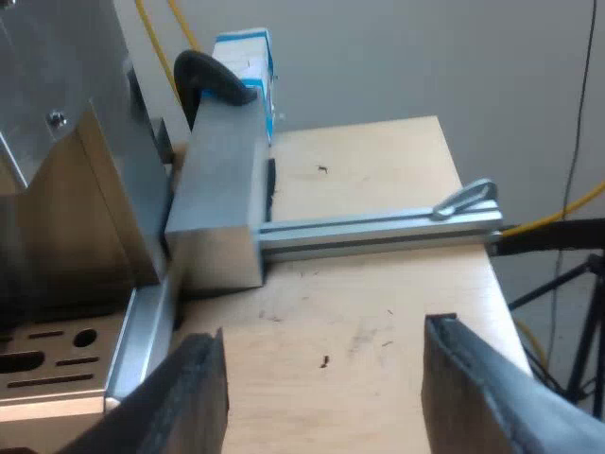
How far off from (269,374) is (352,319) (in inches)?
3.49

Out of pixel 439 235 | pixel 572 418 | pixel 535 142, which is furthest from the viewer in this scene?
pixel 535 142

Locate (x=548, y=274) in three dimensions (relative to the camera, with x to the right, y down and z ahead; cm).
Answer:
(64.1, 10.1, 156.6)

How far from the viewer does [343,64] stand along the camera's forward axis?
4.310ft

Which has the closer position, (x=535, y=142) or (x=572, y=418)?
(x=572, y=418)

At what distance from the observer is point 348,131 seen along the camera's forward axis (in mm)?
770

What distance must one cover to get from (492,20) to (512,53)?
0.092 meters

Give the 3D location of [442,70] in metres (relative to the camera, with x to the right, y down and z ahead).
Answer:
(0.299, -0.378, 1.314)

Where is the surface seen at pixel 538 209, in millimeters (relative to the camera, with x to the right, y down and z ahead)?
(608, -74, 1553)

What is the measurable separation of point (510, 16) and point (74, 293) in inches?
43.03

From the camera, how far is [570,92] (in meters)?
1.336

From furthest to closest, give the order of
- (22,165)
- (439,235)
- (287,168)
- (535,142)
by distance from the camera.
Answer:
(535,142), (287,168), (439,235), (22,165)

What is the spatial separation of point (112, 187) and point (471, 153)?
1160mm

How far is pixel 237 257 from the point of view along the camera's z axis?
53.8 cm

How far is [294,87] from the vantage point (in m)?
1.351

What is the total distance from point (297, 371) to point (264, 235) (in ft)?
0.492

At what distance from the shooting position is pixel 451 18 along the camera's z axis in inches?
48.83

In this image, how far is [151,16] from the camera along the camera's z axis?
1.224 m

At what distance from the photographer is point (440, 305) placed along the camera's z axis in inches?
20.19

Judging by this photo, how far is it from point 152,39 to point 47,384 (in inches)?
34.97

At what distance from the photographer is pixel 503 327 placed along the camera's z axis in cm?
48.7

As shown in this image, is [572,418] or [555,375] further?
[555,375]

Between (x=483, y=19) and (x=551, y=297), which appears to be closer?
(x=483, y=19)
